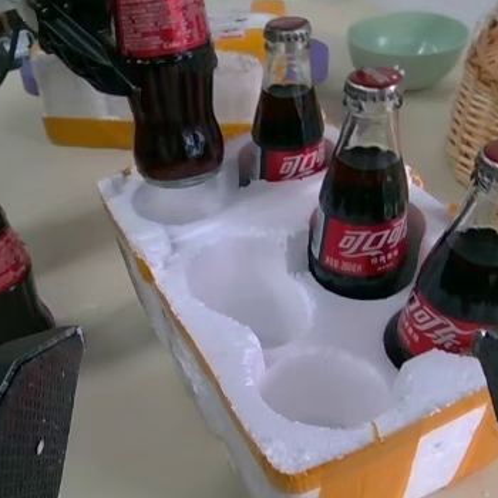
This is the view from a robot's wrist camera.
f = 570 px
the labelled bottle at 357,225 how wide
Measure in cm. Maybe 4.3 cm.
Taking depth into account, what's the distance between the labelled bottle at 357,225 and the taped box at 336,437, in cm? Roughly 11.9 cm.
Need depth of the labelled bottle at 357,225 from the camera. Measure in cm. Around 29.2 cm.
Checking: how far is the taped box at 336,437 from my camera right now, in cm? I'd say 22.5 cm.
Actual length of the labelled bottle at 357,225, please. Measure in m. Probably 0.119 m.
